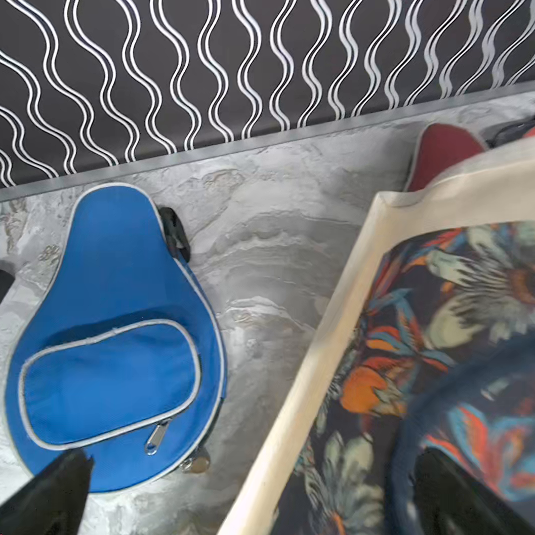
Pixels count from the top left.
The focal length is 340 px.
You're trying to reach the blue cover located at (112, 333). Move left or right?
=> Left.
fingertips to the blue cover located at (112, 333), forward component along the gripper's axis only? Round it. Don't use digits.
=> Nineteen centimetres.
